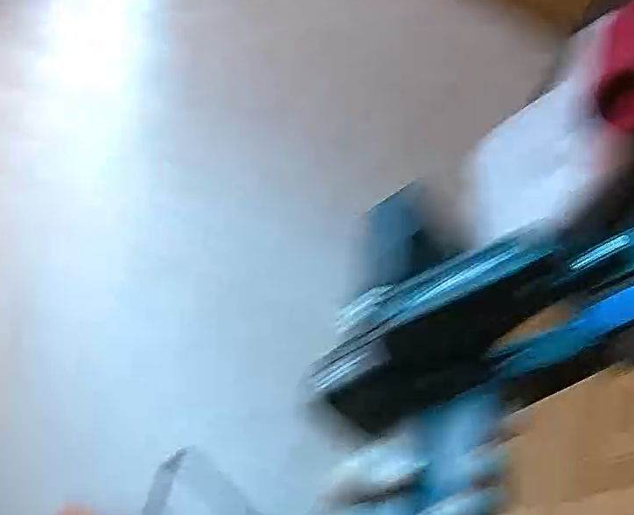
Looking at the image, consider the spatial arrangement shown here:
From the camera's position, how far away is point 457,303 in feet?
0.61

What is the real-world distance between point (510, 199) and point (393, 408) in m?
0.34

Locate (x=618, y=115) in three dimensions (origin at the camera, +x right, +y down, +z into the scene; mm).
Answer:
(186, -101, 301)

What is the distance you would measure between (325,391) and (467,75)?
1.50 meters

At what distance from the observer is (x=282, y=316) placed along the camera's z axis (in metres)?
1.38

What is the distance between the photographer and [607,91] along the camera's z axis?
0.999ft

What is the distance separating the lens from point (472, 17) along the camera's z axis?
155.9 centimetres

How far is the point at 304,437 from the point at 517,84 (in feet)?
3.99

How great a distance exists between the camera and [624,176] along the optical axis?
0.34 meters

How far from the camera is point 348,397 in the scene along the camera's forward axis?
216 millimetres

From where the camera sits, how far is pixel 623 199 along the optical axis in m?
0.35

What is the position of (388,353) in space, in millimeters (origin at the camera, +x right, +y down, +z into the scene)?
(28, 37, 205)

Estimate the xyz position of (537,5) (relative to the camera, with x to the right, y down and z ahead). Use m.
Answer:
(0.571, -0.753, 1.333)

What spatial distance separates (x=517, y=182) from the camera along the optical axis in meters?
0.49

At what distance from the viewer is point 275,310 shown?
1376 mm
